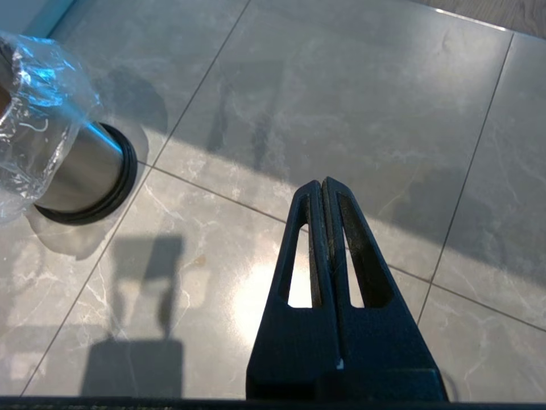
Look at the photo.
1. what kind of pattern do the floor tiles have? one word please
marbled
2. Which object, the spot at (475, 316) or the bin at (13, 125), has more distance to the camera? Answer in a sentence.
Comparing the spot at (475, 316) with the bin at (13, 125), the object at greater depth is the spot at (475, 316).
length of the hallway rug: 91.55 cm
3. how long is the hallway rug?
the hallway rug is 91.55 cm long.
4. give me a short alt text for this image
robot gripper above a grey tiled floor beside a plastic-lined metallic container.
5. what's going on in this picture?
a closed black gripper points out over a shiny grey tiled floor, with a metallic cylinder that has a black base and clear plastic over its top off to the left.
